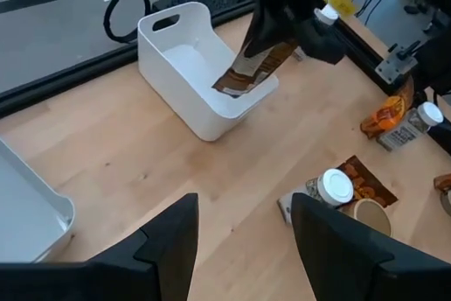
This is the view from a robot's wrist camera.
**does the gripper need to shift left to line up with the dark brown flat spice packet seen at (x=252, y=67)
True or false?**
false

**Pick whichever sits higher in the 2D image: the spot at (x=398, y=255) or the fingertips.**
the fingertips

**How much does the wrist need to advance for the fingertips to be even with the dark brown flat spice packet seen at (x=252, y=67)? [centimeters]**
approx. 30.9 cm

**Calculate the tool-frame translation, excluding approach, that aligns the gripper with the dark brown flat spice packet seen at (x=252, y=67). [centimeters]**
3.6 cm to the right; 4.2 cm up

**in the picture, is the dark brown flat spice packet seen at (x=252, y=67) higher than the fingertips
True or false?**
true

